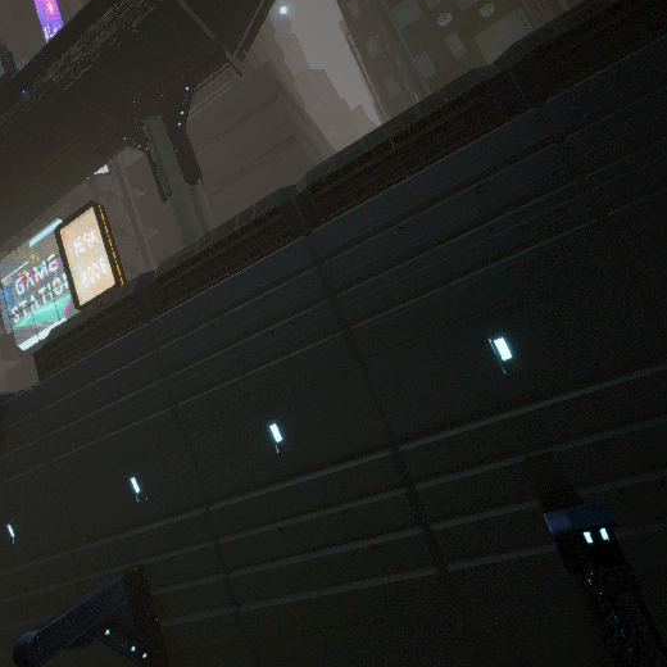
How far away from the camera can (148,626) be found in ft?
39.2

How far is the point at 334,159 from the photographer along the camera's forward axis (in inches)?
461

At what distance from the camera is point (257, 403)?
11.6 m

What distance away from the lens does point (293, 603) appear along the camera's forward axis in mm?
10907

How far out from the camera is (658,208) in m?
8.52

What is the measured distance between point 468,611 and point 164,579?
8.71 metres

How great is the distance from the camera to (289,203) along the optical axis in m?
11.6

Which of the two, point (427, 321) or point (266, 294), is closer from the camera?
point (427, 321)

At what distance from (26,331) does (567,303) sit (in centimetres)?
3520

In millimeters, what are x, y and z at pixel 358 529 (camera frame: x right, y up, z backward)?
(585, -4864, -10367)

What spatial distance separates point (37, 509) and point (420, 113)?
18.3m

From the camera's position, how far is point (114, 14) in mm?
14607

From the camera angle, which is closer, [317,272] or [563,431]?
[563,431]

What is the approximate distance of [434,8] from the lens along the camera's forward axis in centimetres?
1979

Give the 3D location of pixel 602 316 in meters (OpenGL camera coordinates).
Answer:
(5.57, 0.37, -8.98)

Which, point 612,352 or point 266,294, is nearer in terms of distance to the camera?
point 612,352

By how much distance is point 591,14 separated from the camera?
30.9 feet

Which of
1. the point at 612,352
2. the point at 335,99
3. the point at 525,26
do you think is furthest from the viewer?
the point at 335,99

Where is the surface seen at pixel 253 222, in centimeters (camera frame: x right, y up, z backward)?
(-243, 333, -1210)

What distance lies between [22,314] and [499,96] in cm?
3463

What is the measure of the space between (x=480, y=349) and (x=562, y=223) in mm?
3155

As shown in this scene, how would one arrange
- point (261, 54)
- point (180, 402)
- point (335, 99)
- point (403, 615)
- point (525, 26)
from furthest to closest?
point (335, 99) → point (261, 54) → point (525, 26) → point (180, 402) → point (403, 615)

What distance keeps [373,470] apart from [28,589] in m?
14.2
